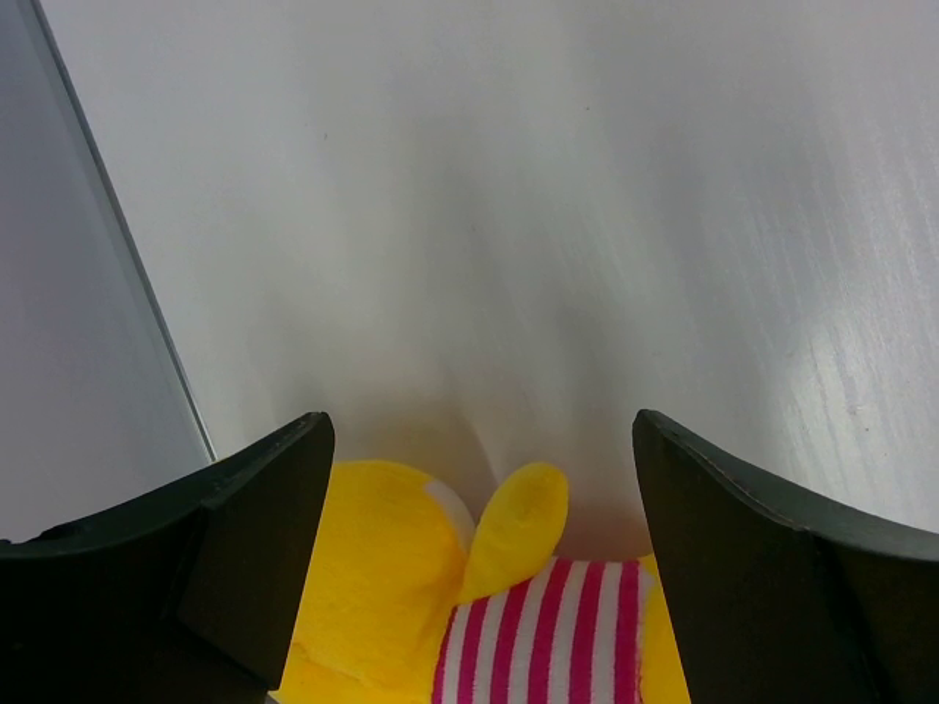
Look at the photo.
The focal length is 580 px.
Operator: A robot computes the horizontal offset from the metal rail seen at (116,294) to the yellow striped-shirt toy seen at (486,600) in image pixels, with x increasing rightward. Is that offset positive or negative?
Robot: Positive.
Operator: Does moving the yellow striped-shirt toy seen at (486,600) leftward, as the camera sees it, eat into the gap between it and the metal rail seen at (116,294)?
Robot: Yes.
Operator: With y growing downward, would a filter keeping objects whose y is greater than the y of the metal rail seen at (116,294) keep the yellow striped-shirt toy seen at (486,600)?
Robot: Yes.
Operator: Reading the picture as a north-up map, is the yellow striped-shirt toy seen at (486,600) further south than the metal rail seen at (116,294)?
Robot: Yes.
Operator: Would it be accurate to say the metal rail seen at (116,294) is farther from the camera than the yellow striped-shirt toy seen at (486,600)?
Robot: Yes.
